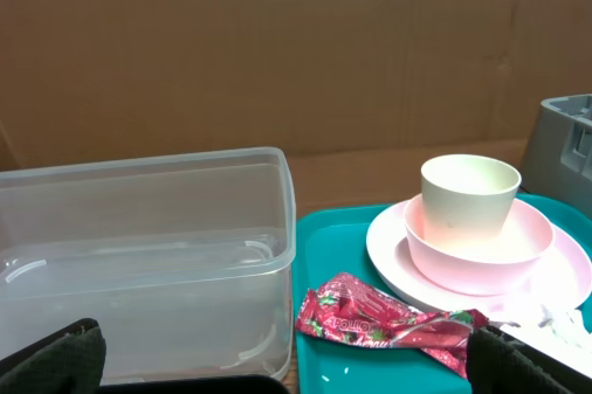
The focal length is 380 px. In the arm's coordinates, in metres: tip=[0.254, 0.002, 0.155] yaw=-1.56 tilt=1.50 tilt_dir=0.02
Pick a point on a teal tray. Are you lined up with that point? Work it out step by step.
Teal tray: at (358, 380)
Spot straight below the gripper: below the picture
Gap right in the picture ≈ 0.040 m
Gap up in the picture ≈ 0.102 m
Picture right, in the arm's axes = (cos(yaw), sin(yaw)) = (cos(-1.56), sin(-1.56)) = (0.011, -1.000)
Picture up, in the arm's axes = (-sin(yaw), cos(yaw)) = (1.000, 0.011)
Move = gap right × picture right + gap up × picture up = 0.040 × (0.011, -1.000) + 0.102 × (1.000, 0.011) = (0.102, -0.039) m
Goal = tip + move = (0.254, 0.002) + (0.102, -0.039) = (0.356, -0.037) m
Length of the move = √(0.102² + (-0.039)²) = 0.109 m
Lined up (within 0.02 m)? 0.109 ≥ 0.02, so no
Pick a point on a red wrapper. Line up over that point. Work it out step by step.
Red wrapper: at (352, 316)
Spot straight below the gripper: below the picture
Gap right in the picture ≈ 0.040 m
Gap up in the picture ≈ 0.135 m
Picture right, in the arm's axes = (cos(yaw), sin(yaw)) = (cos(-1.56), sin(-1.56)) = (0.011, -1.000)
Picture up, in the arm's axes = (-sin(yaw), cos(yaw)) = (1.000, 0.011)
Move = gap right × picture right + gap up × picture up = 0.040 × (0.011, -1.000) + 0.135 × (1.000, 0.011) = (0.135, -0.039) m
Goal = tip + move = (0.254, 0.002) + (0.135, -0.039) = (0.389, -0.037) m
Length of the move = √(0.135² + (-0.039)²) = 0.141 m
Already lined up (within 0.02 m)? 0.141 ≥ 0.02, so no
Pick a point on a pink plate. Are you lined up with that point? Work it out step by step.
Pink plate: at (558, 287)
Spot straight below the gripper: below the picture
Gap right in the picture ≈ 0.208 m
Gap up in the picture ≈ 0.163 m
Picture right, in the arm's axes = (cos(yaw), sin(yaw)) = (cos(-1.56), sin(-1.56)) = (0.011, -1.000)
Picture up, in the arm's axes = (-sin(yaw), cos(yaw)) = (1.000, 0.011)
Move = gap right × picture right + gap up × picture up = 0.208 × (0.011, -1.000) + 0.163 × (1.000, 0.011) = (0.165, -0.206) m
Goal = tip + move = (0.254, 0.002) + (0.165, -0.206) = (0.419, -0.204) m
Length of the move = √(0.165² + (-0.206)²) = 0.264 m
Lined up (within 0.02 m)? 0.264 ≥ 0.02, so no
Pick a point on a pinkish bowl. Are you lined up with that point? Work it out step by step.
Pinkish bowl: at (486, 269)
Spot straight below the gripper: below the picture
Gap right in the picture ≈ 0.143 m
Gap up in the picture ≈ 0.156 m
Picture right, in the arm's axes = (cos(yaw), sin(yaw)) = (cos(-1.56), sin(-1.56)) = (0.011, -1.000)
Picture up, in the arm's axes = (-sin(yaw), cos(yaw)) = (1.000, 0.011)
Move = gap right × picture right + gap up × picture up = 0.143 × (0.011, -1.000) + 0.156 × (1.000, 0.011) = (0.158, -0.141) m
Goal = tip + move = (0.254, 0.002) + (0.158, -0.141) = (0.412, -0.139) m
Length of the move = √(0.158² + (-0.141)²) = 0.212 m
Lined up (within 0.02 m)? 0.212 ≥ 0.02, so no
